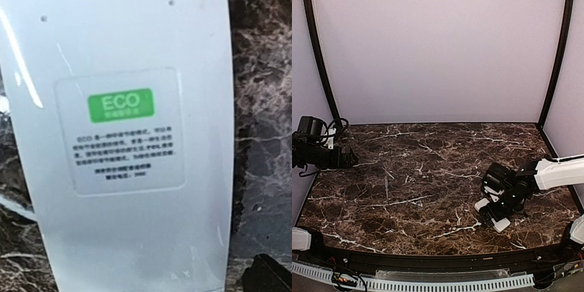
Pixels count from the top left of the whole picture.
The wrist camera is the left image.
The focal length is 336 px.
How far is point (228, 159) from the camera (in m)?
0.079
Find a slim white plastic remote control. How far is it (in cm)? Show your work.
Location: (119, 126)
Edge pixels: (20, 152), (233, 134)
Size in the image = sqrt((233 - 20)^2 + (152 - 134)^2) = 214 px
Actual size ≈ 5.3 cm
Distance = focal length * actual size / size in the image = 336 * 5.3 / 214 = 8.3 cm
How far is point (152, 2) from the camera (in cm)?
6.9
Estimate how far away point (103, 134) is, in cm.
7.9
